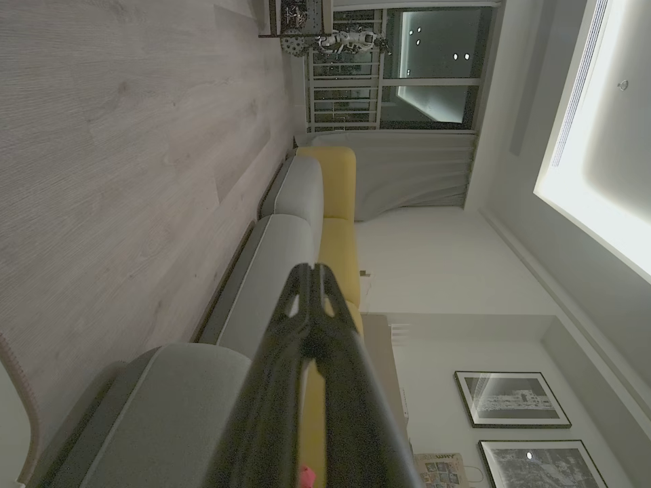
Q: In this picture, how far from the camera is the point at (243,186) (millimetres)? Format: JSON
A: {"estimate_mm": 1749}
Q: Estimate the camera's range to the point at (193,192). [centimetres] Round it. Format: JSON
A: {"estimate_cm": 115}
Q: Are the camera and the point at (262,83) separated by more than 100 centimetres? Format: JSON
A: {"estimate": true}
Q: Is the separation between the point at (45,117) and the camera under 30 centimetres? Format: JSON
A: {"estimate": false}
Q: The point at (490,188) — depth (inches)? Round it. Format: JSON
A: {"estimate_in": 164}
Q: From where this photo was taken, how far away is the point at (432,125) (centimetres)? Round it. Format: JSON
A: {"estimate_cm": 402}
